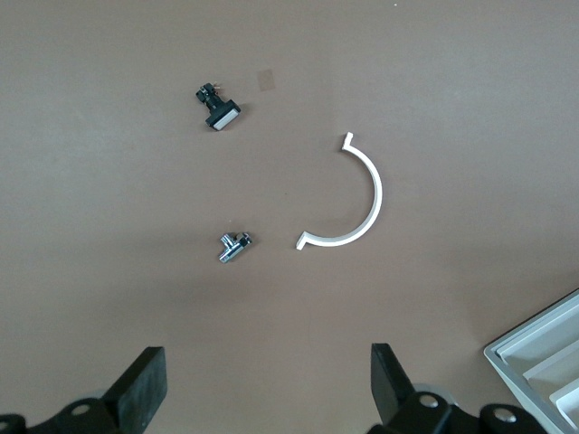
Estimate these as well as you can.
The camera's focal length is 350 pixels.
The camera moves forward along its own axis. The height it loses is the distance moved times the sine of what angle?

80 deg

